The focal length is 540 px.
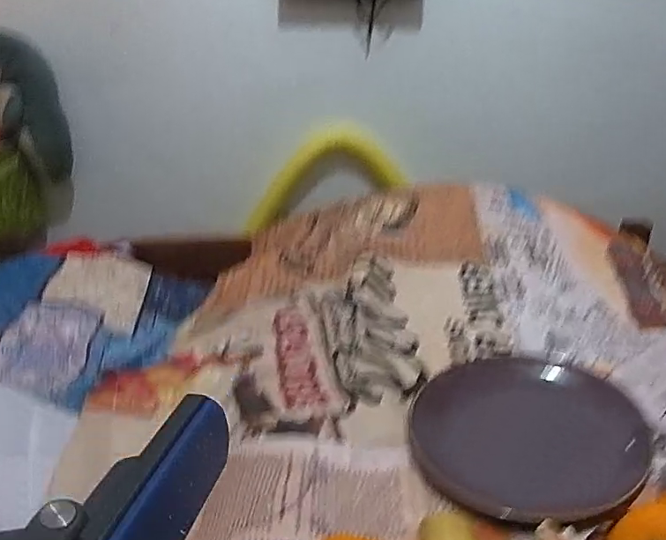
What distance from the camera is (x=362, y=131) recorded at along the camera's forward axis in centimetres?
159.2

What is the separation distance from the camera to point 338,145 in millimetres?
1584

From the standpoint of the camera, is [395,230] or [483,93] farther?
[483,93]

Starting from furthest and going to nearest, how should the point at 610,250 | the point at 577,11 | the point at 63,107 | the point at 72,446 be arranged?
the point at 63,107 → the point at 577,11 → the point at 610,250 → the point at 72,446

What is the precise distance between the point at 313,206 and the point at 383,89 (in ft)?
1.37

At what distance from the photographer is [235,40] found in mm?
1470

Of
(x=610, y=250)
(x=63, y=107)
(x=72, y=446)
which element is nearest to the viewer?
(x=72, y=446)

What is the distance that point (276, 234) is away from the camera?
0.96 meters

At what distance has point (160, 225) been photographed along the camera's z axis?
1719mm

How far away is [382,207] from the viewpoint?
0.81 meters

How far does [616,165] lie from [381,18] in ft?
3.04

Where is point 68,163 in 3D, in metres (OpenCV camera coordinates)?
(-0.859, -0.318, 1.561)

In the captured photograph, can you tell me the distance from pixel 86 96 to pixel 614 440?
167.8 centimetres

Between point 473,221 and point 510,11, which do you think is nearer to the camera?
point 473,221

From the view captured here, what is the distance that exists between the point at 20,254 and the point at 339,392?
3.040 feet

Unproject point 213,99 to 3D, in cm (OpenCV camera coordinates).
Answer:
(-37.5, -49.9, 154.6)

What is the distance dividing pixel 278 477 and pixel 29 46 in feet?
5.17

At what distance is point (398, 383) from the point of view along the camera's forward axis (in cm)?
47.5

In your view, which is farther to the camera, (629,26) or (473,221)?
(629,26)

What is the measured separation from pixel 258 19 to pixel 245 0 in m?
0.07

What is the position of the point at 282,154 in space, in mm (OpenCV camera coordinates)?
(-159, -346, 1622)

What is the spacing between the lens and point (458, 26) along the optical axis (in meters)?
1.45

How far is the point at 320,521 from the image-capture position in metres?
0.33
